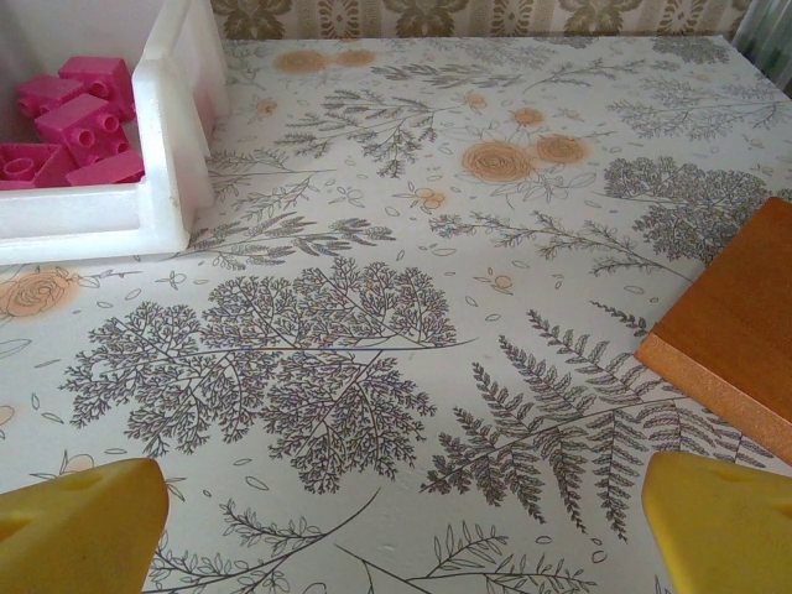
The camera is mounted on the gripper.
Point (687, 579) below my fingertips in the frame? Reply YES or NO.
YES
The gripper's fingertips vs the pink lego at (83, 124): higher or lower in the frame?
lower
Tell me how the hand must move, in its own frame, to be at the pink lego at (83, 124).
0.166 m to the left, 0.048 m up and 0.198 m forward
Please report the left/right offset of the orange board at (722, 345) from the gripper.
0.119 m to the right
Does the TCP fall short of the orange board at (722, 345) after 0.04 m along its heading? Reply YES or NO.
YES
